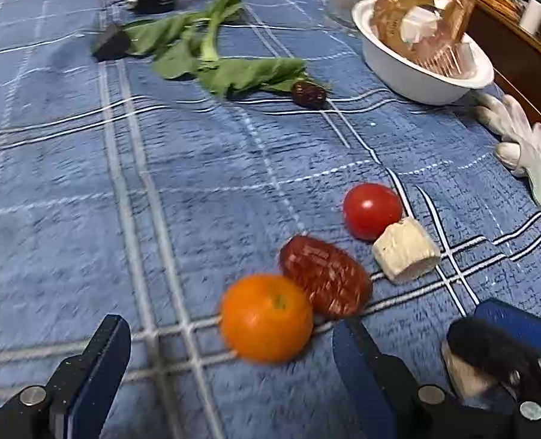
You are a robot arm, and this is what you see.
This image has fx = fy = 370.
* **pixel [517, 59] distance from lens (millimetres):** 585
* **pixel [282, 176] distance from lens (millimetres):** 212
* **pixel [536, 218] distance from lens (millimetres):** 234
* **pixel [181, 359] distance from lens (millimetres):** 134
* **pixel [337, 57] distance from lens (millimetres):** 337
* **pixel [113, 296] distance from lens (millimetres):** 142
